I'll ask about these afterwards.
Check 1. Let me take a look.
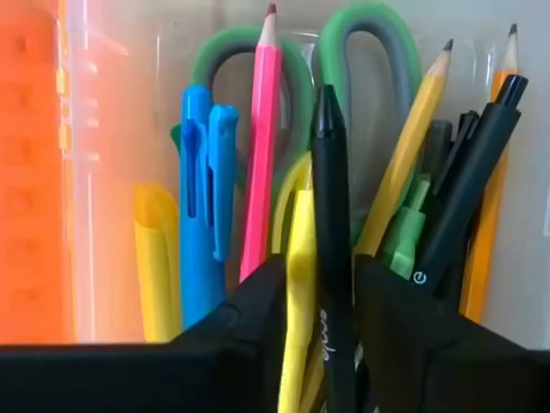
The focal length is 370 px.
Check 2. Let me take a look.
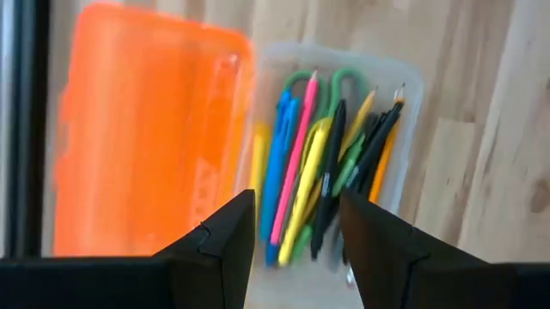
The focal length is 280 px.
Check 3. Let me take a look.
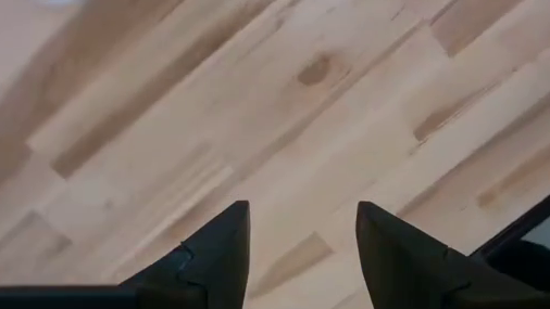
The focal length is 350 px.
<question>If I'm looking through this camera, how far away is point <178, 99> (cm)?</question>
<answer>29.2</answer>
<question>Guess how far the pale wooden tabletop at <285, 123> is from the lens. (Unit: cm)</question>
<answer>30.8</answer>
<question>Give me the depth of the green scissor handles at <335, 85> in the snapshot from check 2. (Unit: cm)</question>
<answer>23.8</answer>
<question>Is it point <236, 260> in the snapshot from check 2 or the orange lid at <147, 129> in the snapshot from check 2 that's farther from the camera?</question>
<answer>orange lid at <147, 129> in the snapshot from check 2</answer>
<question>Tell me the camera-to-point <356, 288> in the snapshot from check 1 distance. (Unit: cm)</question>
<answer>10.0</answer>
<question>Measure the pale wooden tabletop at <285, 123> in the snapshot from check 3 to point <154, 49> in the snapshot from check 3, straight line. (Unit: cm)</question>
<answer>12.2</answer>
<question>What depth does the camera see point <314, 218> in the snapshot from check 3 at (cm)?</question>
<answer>33.2</answer>
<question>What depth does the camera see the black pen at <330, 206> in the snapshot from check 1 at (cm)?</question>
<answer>9.5</answer>
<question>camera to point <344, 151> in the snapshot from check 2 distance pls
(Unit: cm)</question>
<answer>23.7</answer>
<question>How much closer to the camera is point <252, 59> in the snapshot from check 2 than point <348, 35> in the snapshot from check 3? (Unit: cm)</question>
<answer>4.9</answer>
